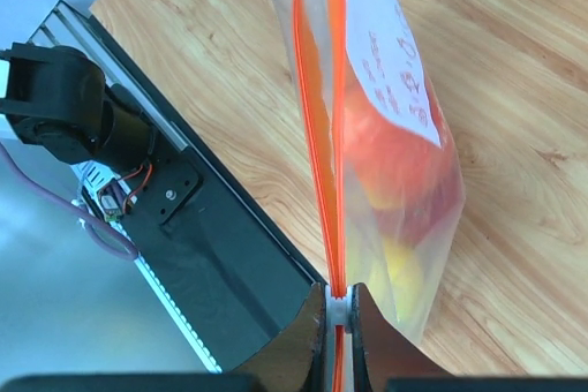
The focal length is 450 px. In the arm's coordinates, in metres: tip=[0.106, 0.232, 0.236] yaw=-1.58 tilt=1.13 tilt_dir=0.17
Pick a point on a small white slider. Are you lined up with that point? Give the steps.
Small white slider: pixel (339, 302)
Spot straight below the gripper: (446, 320)
Error right in the image ≈ 0.006 m (measured in the arm's xy plane; from this camera angle, the point appears left of the landing spot)
Error up in the image ≈ -0.004 m
Image right, in the arm's axes = (cos(yaw), sin(yaw)) = (cos(-1.58), sin(-1.58)) = (-0.009, -1.000)
Image up, in the arm's axes = (-sin(yaw), cos(yaw)) = (1.000, -0.009)
Move = error right × image right + error up × image up = 0.006 × (-0.009, -1.000) + (-0.004) × (1.000, -0.009) = (-0.004, -0.006) m
New position = tip + move = (0.106, 0.232) + (-0.004, -0.006) = (0.102, 0.226) m
Length of the move = √((-0.004)² + (-0.006)²) = 0.007 m
Lined up (within 0.02 m)? 0.007 < 0.02, so yes
